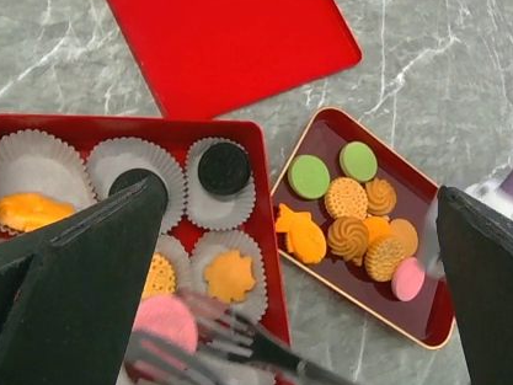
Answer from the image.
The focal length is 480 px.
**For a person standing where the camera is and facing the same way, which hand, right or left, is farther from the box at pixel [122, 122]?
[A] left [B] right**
[B]

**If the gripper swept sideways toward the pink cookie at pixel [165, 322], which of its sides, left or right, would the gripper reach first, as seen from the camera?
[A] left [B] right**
[B]

